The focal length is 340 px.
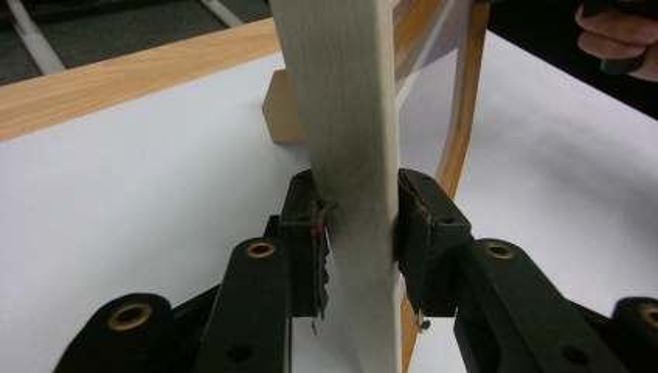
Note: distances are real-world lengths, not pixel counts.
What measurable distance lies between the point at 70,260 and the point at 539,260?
1.088 ft

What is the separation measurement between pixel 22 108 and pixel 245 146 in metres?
0.20

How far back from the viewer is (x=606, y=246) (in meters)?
0.29

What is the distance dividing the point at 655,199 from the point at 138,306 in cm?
45.7

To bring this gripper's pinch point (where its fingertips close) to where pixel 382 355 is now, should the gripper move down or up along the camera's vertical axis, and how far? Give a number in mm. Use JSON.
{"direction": "down", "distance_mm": 69}

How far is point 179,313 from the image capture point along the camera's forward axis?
65mm

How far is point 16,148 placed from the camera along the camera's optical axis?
24.8 cm

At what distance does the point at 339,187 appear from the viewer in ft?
0.30

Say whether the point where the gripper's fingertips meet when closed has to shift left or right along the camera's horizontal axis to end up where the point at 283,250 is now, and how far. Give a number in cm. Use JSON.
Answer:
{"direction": "left", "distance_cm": 1.9}

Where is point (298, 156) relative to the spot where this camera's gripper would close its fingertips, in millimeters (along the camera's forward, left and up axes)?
(177, 36, 34)

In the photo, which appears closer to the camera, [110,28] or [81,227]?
[81,227]

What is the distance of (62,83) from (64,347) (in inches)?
10.40

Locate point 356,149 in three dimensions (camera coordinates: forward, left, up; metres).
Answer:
(0.082, -0.007, 0.009)

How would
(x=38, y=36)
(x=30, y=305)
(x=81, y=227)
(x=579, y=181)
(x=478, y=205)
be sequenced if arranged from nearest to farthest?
(x=30, y=305), (x=81, y=227), (x=478, y=205), (x=579, y=181), (x=38, y=36)

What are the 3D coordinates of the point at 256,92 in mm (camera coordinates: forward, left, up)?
(335, 72, 94)

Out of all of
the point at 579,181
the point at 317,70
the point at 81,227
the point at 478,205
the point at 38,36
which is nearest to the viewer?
the point at 317,70

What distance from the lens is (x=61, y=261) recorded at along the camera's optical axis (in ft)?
0.67

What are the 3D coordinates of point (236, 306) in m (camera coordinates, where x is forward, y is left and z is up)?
(0.057, 0.016, -0.020)

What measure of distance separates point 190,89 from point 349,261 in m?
0.28

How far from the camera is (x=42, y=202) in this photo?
225 millimetres

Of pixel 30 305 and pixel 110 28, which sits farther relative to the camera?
pixel 110 28

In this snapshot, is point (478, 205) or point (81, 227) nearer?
point (81, 227)

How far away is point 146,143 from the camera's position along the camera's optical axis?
0.890 ft

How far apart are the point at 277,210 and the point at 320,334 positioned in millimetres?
93

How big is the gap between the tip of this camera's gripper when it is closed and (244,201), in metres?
0.16

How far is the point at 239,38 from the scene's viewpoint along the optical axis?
1.402 ft

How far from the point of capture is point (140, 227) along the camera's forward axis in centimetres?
22.6
